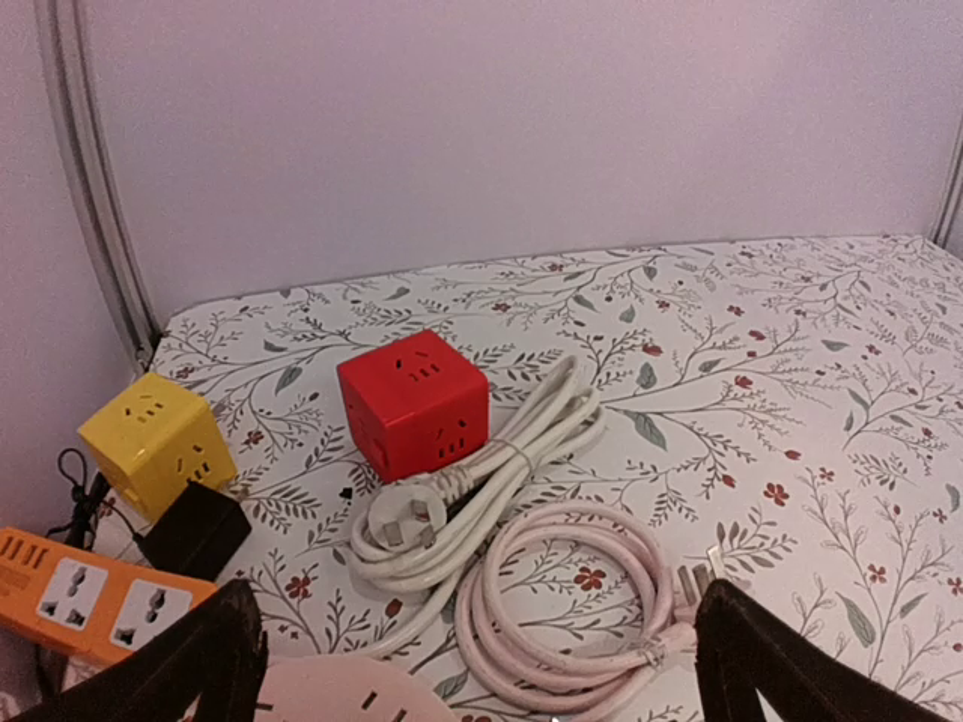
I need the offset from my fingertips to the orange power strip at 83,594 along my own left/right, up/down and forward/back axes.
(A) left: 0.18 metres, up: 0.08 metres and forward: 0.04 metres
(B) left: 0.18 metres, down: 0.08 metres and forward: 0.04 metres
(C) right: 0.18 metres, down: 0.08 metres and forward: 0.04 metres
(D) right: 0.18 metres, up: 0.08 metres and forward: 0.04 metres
(B)
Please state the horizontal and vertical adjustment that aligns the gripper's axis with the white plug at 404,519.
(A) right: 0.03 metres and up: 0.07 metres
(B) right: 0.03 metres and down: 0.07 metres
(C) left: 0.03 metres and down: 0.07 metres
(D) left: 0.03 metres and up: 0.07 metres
(C)
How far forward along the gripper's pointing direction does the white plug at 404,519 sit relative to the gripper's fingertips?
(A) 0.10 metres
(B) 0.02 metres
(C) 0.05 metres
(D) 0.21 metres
(A)
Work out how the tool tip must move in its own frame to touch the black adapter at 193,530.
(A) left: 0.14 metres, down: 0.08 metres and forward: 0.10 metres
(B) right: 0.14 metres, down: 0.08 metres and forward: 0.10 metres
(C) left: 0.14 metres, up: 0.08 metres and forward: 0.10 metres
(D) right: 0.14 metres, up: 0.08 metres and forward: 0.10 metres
(A)
